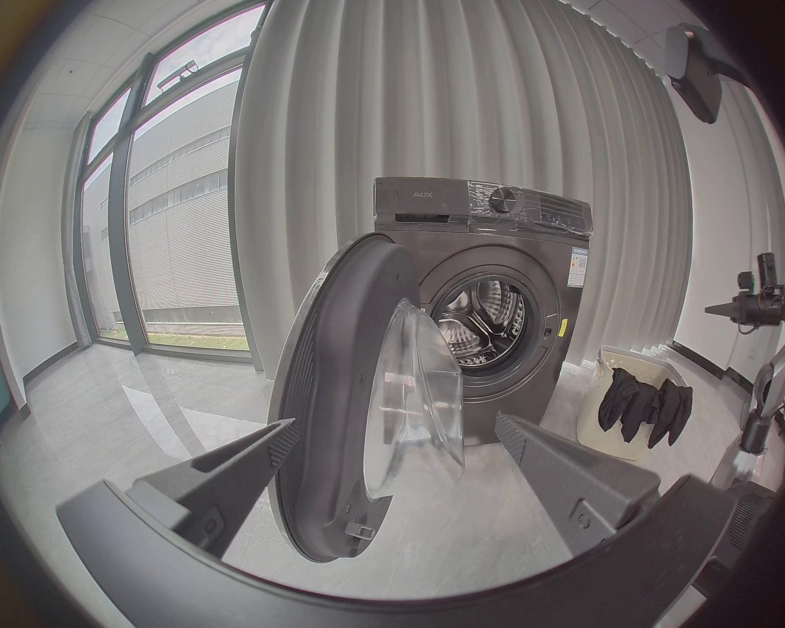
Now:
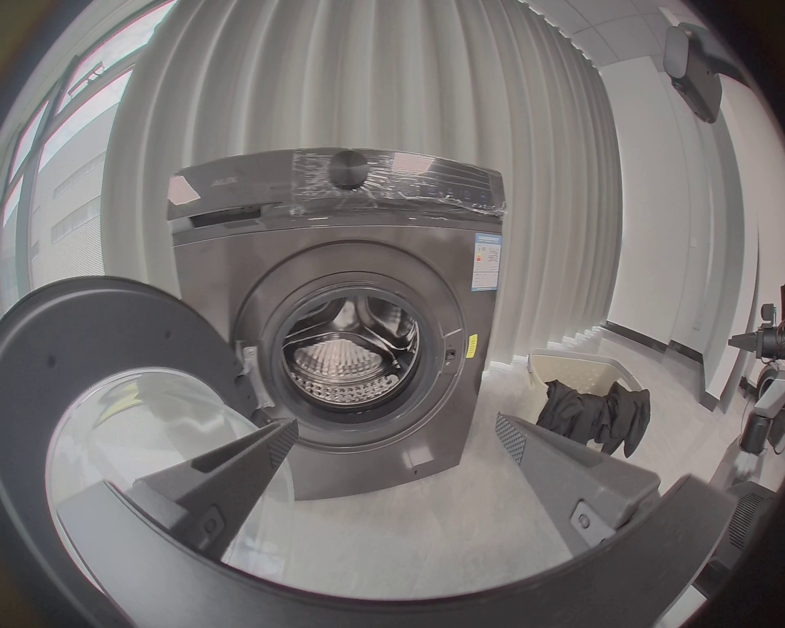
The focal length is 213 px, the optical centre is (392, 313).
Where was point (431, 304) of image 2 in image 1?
[540, 293]
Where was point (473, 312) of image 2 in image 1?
[566, 302]
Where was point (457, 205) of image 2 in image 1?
[563, 228]
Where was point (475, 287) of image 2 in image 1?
[569, 284]
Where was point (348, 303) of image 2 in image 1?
[464, 292]
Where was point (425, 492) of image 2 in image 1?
[504, 454]
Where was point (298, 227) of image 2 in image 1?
[470, 233]
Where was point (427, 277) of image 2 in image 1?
[540, 273]
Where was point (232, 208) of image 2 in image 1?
[429, 214]
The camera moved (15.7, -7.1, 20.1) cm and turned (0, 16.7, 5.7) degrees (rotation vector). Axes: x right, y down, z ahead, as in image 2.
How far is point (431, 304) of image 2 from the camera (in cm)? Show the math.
In image 1: (540, 293)
Lens distortion: too large to triangulate
Depth by eye ≈ 38.5 cm
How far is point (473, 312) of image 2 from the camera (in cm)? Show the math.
In image 1: (566, 302)
Lens distortion: too large to triangulate
Depth by eye ≈ 40.9 cm
